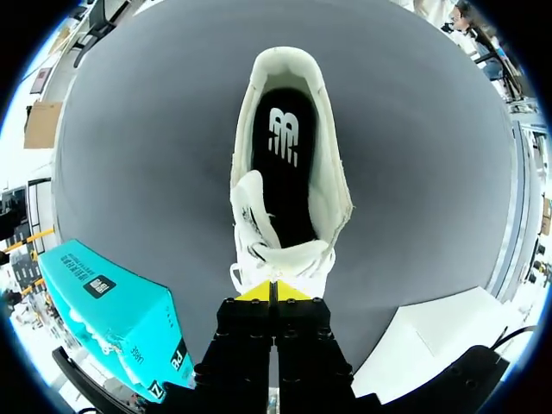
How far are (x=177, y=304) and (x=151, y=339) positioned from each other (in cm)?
8.9

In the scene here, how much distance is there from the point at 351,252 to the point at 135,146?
360 millimetres

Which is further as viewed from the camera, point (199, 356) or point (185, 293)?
point (199, 356)

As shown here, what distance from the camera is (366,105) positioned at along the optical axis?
0.187m

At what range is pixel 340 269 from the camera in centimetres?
22.9

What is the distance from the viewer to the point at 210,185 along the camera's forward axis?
219 mm

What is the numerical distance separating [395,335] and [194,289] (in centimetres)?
35.3

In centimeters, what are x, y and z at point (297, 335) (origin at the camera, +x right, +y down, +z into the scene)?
(1.0, 5.2, 6.3)

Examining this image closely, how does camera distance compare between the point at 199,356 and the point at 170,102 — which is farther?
the point at 199,356

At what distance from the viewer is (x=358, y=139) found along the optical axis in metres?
0.197

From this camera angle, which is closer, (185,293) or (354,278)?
(354,278)

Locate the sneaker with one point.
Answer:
(332,203)

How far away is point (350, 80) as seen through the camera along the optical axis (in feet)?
0.597

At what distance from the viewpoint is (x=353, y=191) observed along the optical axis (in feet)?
0.688

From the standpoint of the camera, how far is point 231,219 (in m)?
0.225

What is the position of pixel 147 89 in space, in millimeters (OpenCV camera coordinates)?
(-211, -203, 196)

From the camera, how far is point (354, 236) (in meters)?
0.220

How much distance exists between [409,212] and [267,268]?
21.6 centimetres
